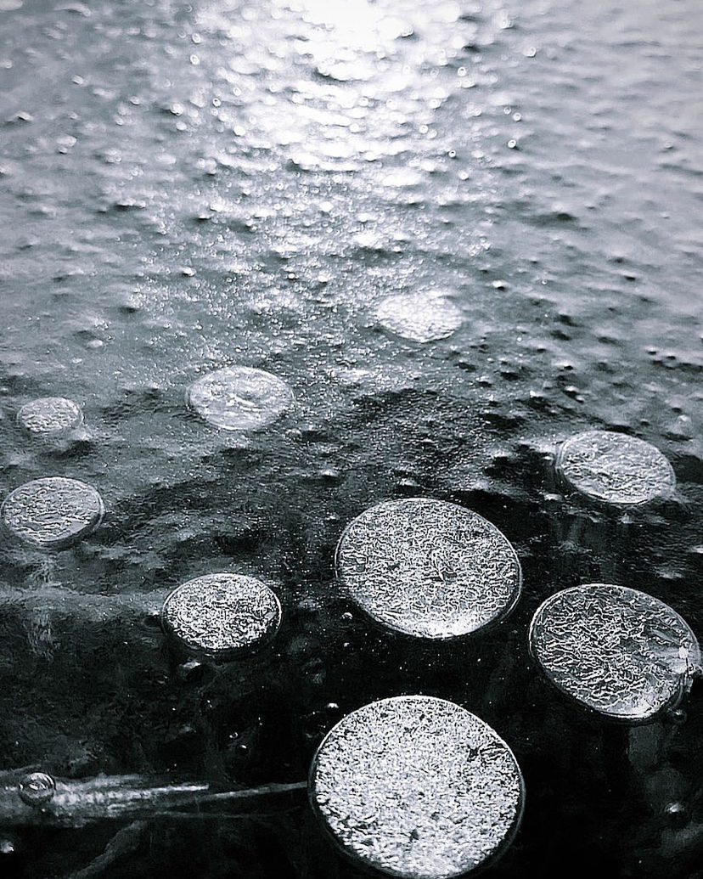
The estimated width of the circular ice disc at (429, 568) is 9.8 centimeters.
Seen from the camera, the circular ice disc at (429, 568) lies at a depth of 74.6 centimeters.
